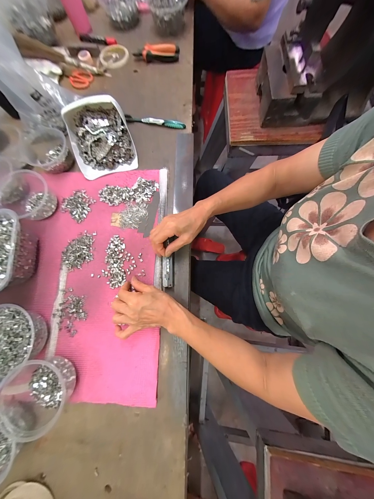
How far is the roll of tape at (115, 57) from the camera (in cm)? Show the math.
Edges: (98, 57), (129, 57)
Physical size across the view ≈ 10.6 cm
Size in the image = 129 - 98 = 31 px
Focal length ≈ 160 px
Depth = focal length * physical size / size in the image = 160 * 10.6 / 31 = 54.7 cm
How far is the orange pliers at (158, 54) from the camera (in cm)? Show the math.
Edges: (132, 53), (179, 53)
Physical size across the view ≈ 15.7 cm
Size in the image = 179 - 132 = 47 px
Depth = focal length * physical size / size in the image = 160 * 15.7 / 47 = 53.4 cm
